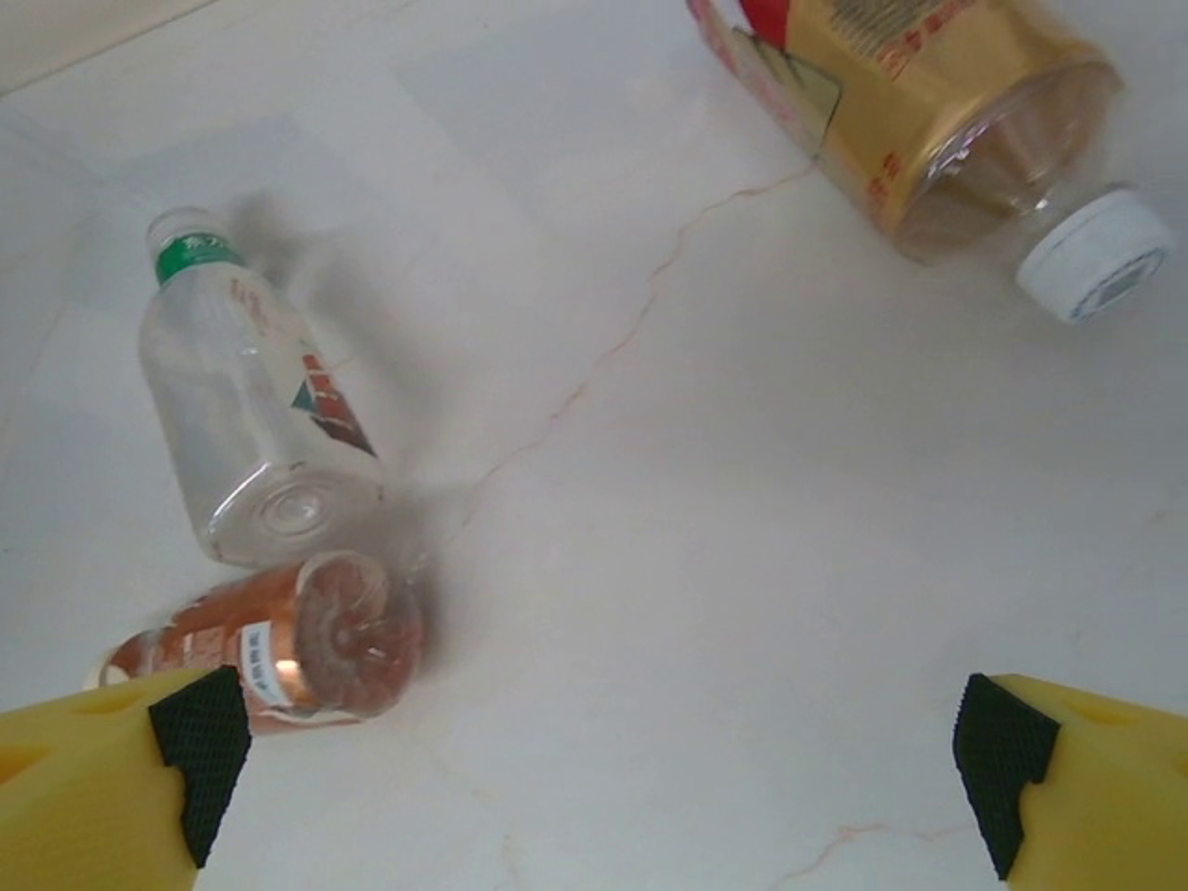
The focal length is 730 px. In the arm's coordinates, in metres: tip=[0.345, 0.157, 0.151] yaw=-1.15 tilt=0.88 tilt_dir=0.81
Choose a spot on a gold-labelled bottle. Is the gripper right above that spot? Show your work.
Gold-labelled bottle: at (929, 93)
Spot straight below the gripper: (798, 700)
Error right in the picture: about 0.057 m
Error up in the picture: about 0.143 m
Picture right, in the arm's axes = (cos(yaw), sin(yaw)) = (cos(-1.15), sin(-1.15)) = (0.408, -0.913)
Picture up, in the arm's axes = (-sin(yaw), cos(yaw)) = (0.913, 0.408)
Move = error right * picture right + error up * picture up = 0.057 * (0.408, -0.913) + 0.143 * (0.913, 0.408) = (0.154, 0.006) m
New position = tip + move = (0.345, 0.157) + (0.154, 0.006) = (0.499, 0.163) m
Length of the move = sqrt(0.154^2 + 0.006^2) = 0.154 m
Lined up (within 0.02 m)? 0.154 >= 0.02, so no
